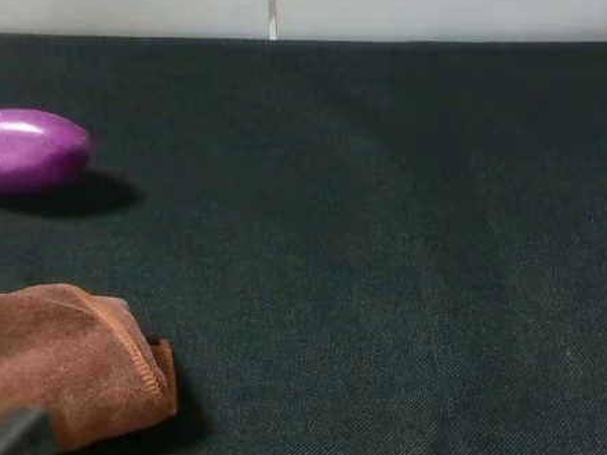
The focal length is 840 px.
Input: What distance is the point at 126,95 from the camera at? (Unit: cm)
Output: Approximately 61.5 cm.
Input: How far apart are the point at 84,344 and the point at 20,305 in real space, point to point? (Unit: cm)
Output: Approximately 4.0 cm.
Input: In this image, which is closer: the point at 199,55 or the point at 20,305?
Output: The point at 20,305.
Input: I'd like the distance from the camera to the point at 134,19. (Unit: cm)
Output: Approximately 67.4 cm.
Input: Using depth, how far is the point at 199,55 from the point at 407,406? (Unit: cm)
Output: Approximately 34.1 cm.
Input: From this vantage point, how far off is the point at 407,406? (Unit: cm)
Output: Approximately 42.6 cm.
